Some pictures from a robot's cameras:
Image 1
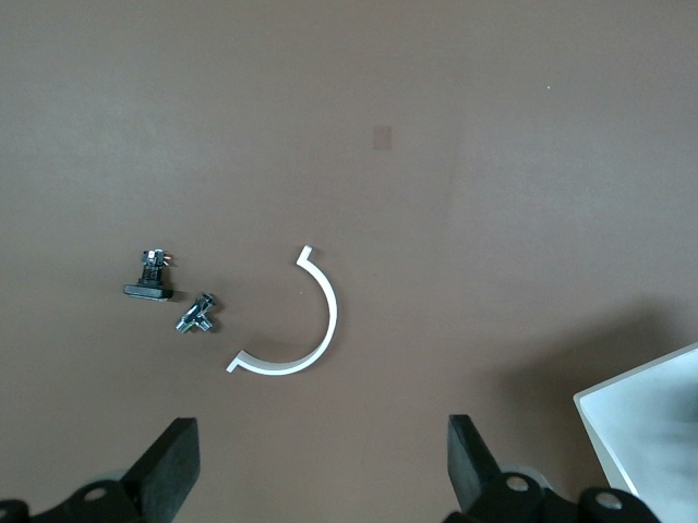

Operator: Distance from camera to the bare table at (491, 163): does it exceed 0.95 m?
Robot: No
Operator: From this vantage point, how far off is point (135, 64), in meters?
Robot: About 0.532 m.
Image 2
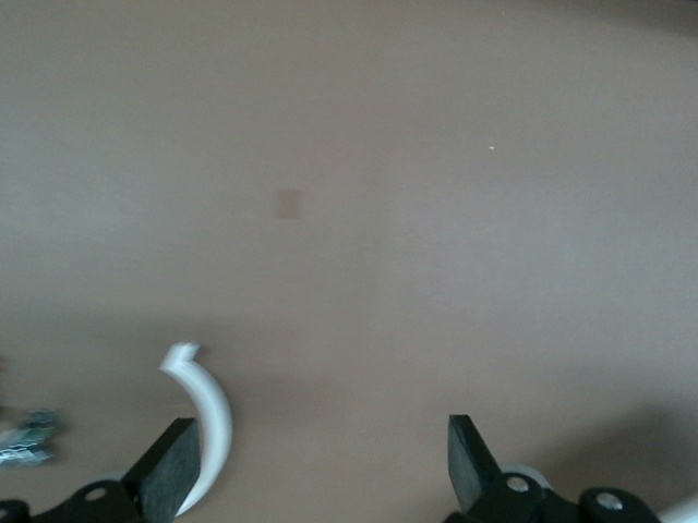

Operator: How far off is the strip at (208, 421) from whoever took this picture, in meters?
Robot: The camera is 0.405 m from the strip at (208, 421).
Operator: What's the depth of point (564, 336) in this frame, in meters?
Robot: Maybe 0.430 m.
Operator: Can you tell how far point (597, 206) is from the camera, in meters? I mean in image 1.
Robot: It's 0.531 m away.
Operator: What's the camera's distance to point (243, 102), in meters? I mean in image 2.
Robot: The depth is 0.421 m.
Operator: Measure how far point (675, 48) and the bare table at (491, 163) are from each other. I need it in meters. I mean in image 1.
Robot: 0.255 m
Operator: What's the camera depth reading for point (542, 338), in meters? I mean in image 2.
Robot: Depth: 0.429 m.
